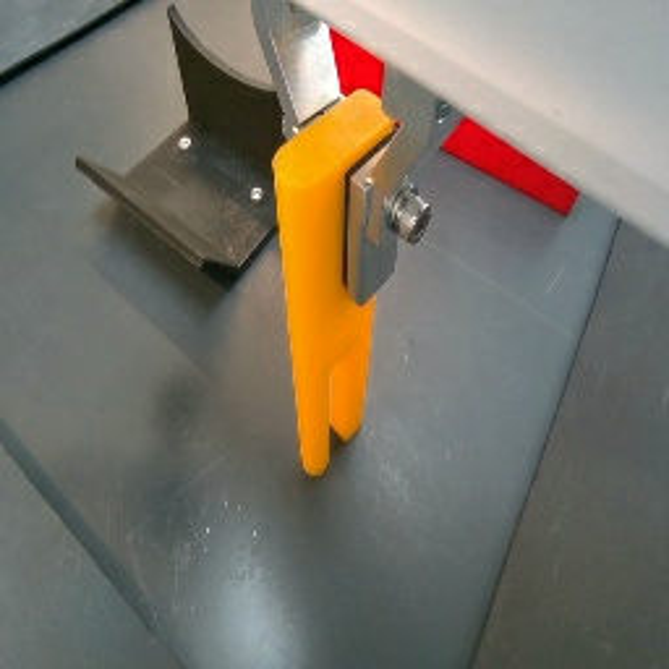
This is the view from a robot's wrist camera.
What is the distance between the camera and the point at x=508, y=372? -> 25.7 centimeters
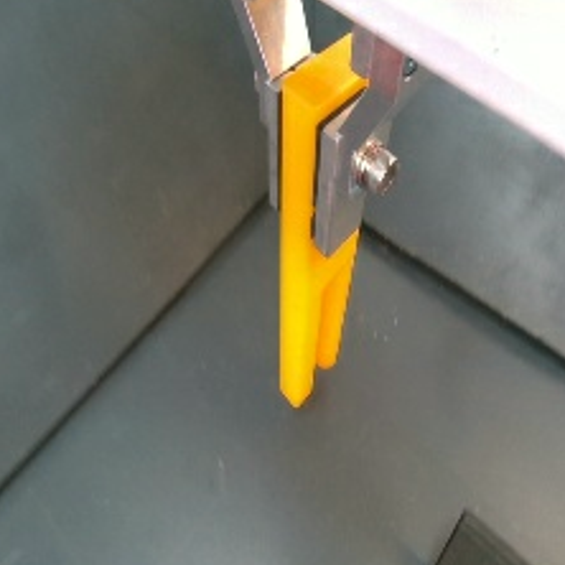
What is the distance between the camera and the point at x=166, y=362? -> 26.9 centimeters
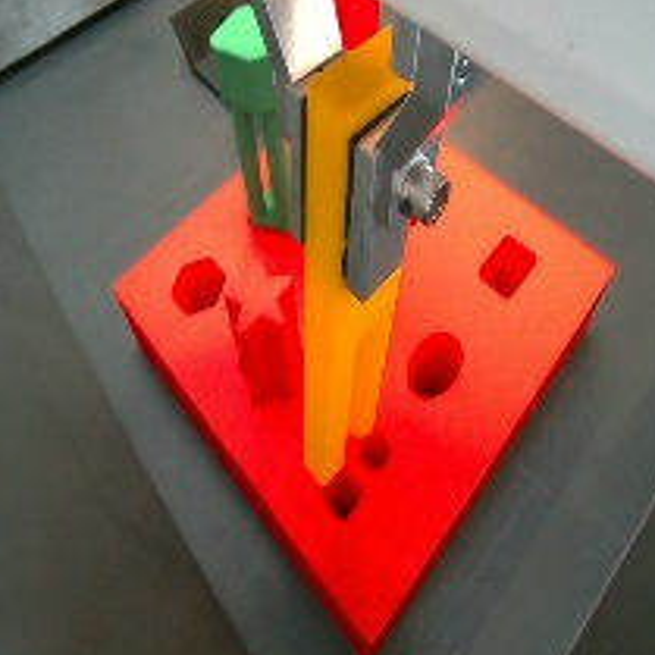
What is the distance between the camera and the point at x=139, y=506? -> 28.2 centimeters
